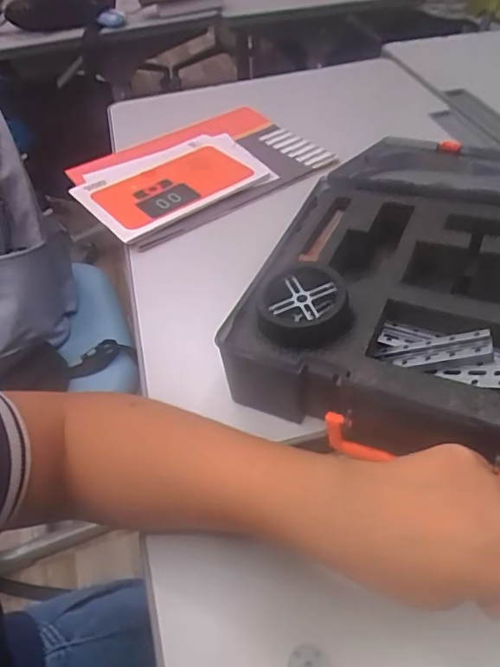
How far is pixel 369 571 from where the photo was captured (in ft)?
0.825

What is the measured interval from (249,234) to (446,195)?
0.219m

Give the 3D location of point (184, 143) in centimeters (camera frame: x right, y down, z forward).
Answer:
(-9.0, -26.2, 70.8)

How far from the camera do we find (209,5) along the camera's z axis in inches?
47.21

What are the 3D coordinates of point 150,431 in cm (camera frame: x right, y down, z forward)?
(-6.4, 6.3, 33.0)

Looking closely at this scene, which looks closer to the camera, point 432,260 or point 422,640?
point 422,640

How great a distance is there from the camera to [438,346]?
14.04 inches

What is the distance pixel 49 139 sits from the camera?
1.286 meters

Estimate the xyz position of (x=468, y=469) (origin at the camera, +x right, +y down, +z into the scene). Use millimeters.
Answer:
(112, 70, 264)

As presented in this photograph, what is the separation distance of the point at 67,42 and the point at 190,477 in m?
1.158

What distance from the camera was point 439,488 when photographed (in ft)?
0.831

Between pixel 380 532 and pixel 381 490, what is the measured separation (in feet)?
0.063

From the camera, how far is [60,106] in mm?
1226

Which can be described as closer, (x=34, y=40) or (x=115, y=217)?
(x=115, y=217)

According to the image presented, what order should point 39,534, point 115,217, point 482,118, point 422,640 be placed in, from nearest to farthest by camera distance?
point 422,640
point 115,217
point 482,118
point 39,534

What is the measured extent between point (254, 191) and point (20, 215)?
0.365 metres

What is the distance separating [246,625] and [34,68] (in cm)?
127.6

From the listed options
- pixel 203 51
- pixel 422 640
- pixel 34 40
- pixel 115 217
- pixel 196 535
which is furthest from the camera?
pixel 203 51

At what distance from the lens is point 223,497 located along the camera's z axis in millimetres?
285

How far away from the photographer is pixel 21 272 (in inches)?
29.50

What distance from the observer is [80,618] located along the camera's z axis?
0.465 m

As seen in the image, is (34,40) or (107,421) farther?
(34,40)

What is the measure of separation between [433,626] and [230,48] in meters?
2.339
